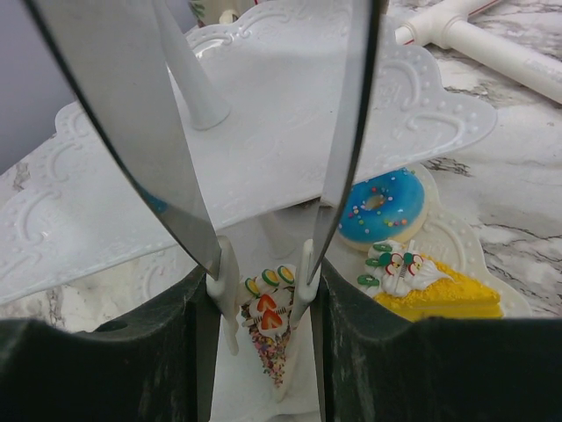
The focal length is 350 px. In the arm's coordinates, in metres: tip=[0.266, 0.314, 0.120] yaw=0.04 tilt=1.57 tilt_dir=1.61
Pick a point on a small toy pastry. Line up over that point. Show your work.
Small toy pastry: at (385, 208)
Where the gripper would land: (270, 258)
Gap right in the image: about 0.057 m
Gap up in the image: about 0.067 m
Image right, in the arm's axes = (cos(yaw), sin(yaw)) = (cos(0.04), sin(0.04)) = (0.999, 0.040)
Image up, in the arm's axes = (-sin(yaw), cos(yaw)) = (-0.040, 0.999)
Move = gap right * image right + gap up * image up = 0.057 * (0.999, 0.040) + 0.067 * (-0.040, 0.999) = (0.054, 0.069) m
New position = tip + move = (0.266, 0.314) + (0.054, 0.069) = (0.320, 0.383) m
Distance to move = sqrt(0.054^2 + 0.069^2) = 0.088 m
Lined up already (within 0.02 m)? 0.088 >= 0.02, so no
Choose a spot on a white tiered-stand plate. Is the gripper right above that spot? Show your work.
White tiered-stand plate: at (79, 223)
Where the gripper would land: (270, 258)
Gap right in the image: about -0.079 m
Gap up in the image: about 0.013 m
Image right, in the arm's axes = (cos(yaw), sin(yaw)) = (cos(0.04), sin(0.04)) = (0.999, 0.040)
Image up, in the arm's axes = (-sin(yaw), cos(yaw)) = (-0.040, 0.999)
Move = gap right * image right + gap up * image up = -0.079 * (0.999, 0.040) + 0.013 * (-0.040, 0.999) = (-0.079, 0.010) m
New position = tip + move = (0.266, 0.314) + (-0.079, 0.010) = (0.187, 0.324) m
Distance to move = sqrt((-0.079)^2 + 0.010^2) = 0.080 m
Lined up (within 0.02 m)? 0.080 >= 0.02, so no
